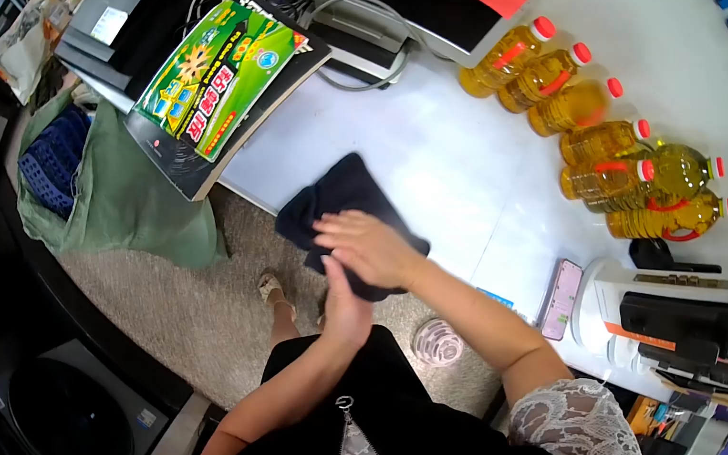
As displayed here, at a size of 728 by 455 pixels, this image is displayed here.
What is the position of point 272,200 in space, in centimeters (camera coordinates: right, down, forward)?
(-13.0, -3.7, 39.8)

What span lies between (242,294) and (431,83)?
3.628ft

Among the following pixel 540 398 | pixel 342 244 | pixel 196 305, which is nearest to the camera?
pixel 540 398

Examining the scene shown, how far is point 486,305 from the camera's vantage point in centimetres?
33.4

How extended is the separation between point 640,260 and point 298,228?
824mm

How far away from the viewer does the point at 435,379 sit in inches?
50.26

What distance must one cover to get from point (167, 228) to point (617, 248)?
1226mm

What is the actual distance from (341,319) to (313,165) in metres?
0.22

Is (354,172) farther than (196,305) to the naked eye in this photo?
No

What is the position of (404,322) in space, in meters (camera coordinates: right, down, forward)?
(0.180, 0.431, 1.272)

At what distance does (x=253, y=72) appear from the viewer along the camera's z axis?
270 mm

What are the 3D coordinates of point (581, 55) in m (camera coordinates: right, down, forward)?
(0.301, -0.243, 0.272)

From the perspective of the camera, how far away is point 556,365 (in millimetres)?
272

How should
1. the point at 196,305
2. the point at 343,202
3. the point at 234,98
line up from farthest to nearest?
the point at 196,305 → the point at 343,202 → the point at 234,98

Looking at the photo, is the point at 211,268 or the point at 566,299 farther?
the point at 211,268

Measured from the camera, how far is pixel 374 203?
0.42 m

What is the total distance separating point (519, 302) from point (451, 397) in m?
1.05

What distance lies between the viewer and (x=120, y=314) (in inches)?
43.23

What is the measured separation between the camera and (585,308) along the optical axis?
459 millimetres

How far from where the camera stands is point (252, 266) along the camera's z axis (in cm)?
119.1

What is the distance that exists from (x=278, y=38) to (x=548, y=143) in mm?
511

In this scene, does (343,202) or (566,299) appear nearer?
(343,202)

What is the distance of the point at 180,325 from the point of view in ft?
3.73
